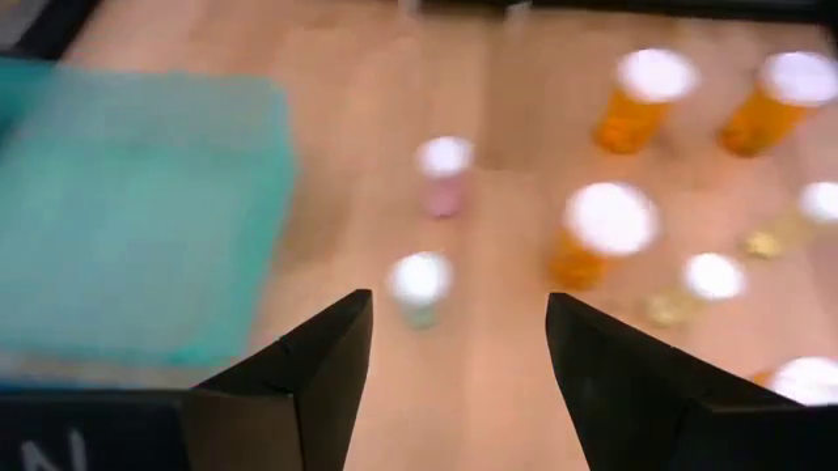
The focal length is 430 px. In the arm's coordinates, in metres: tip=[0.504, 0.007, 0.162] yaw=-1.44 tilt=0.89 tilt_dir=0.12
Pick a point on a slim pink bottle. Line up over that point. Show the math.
Slim pink bottle: pixel (447, 152)
Going straight down, the gripper lands at: (438, 416)
Error right in the picture ≈ 0.005 m
Error up in the picture ≈ 0.145 m
Picture right, in the arm's axes = (cos(yaw), sin(yaw)) = (cos(-1.44), sin(-1.44)) = (0.130, -0.991)
Picture up, in the arm's axes = (-sin(yaw), cos(yaw)) = (0.991, 0.130)
Move = error right × picture right + error up × picture up = 0.005 × (0.130, -0.991) + 0.145 × (0.991, 0.130) = (0.144, 0.014) m
New position = tip + move = (0.504, 0.007) + (0.144, 0.014) = (0.648, 0.021) m
Distance to move = √(0.144² + 0.014²) = 0.145 m
Already lined up (within 0.02 m)? 0.145 ≥ 0.02, so no
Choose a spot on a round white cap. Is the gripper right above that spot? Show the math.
Round white cap: pixel (799, 72)
Going straight down, the gripper lands at: (438, 416)
Error right in the picture ≈ 0.251 m
Error up in the picture ≈ 0.210 m
Picture right, in the arm's axes = (cos(yaw), sin(yaw)) = (cos(-1.44), sin(-1.44)) = (0.130, -0.991)
Picture up, in the arm's axes = (-sin(yaw), cos(yaw)) = (0.991, 0.130)
Move = error right × picture right + error up × picture up = 0.251 × (0.130, -0.991) + 0.210 × (0.991, 0.130) = (0.241, -0.221) m
New position = tip + move = (0.504, 0.007) + (0.241, -0.221) = (0.745, -0.214) m
Distance to move = √(0.241² + (-0.221)²) = 0.327 m
Lined up (within 0.02 m)? 0.327 ≥ 0.02, so no
